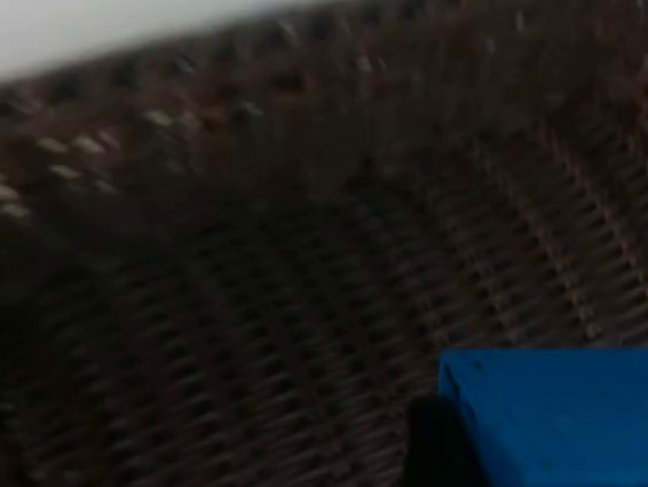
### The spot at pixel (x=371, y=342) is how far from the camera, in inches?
8.0

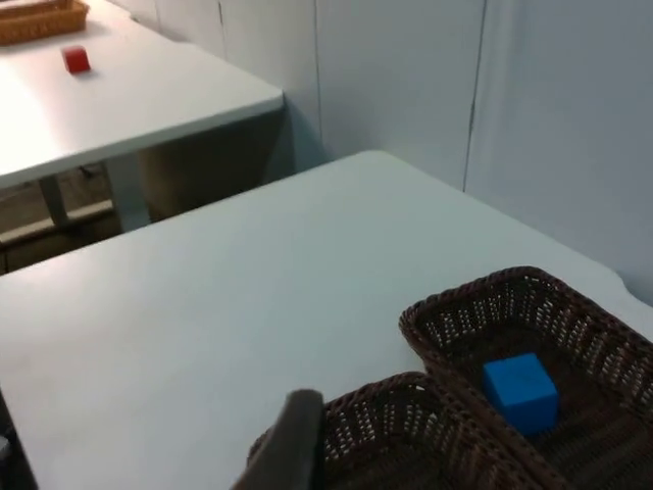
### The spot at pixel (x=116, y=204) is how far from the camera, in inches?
50.4

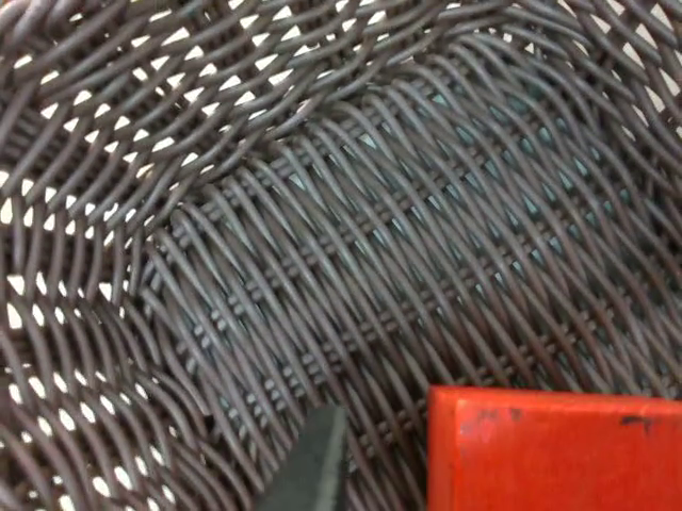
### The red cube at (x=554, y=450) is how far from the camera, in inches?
4.4

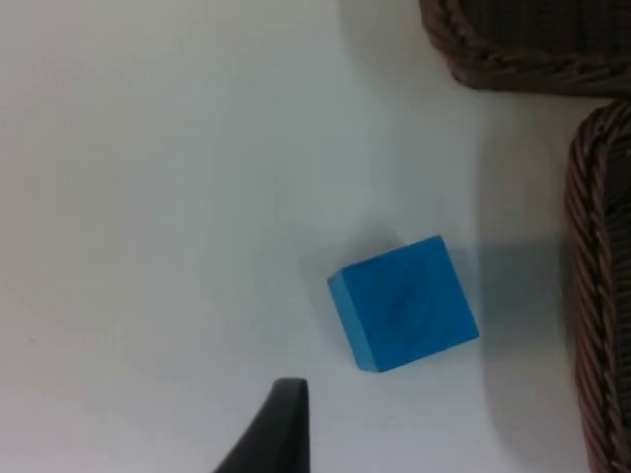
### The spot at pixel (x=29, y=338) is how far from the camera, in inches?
11.9

